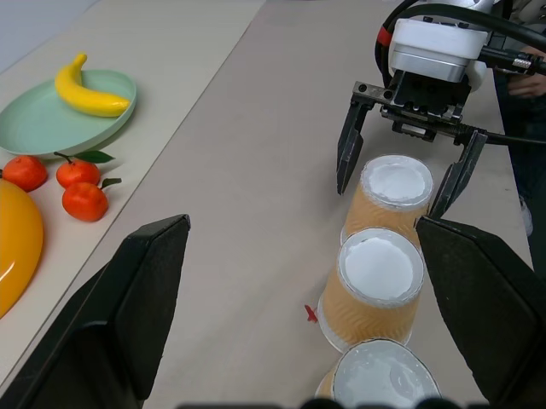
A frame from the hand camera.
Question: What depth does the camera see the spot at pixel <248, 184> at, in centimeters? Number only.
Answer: 36.7

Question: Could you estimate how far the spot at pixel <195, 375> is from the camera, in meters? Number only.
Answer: 0.249

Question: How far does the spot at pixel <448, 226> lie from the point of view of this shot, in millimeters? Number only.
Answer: 87

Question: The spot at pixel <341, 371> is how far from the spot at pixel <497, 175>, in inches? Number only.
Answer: 11.4

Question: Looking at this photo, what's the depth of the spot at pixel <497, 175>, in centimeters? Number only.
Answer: 34.2

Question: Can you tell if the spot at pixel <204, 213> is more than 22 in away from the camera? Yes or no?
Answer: No

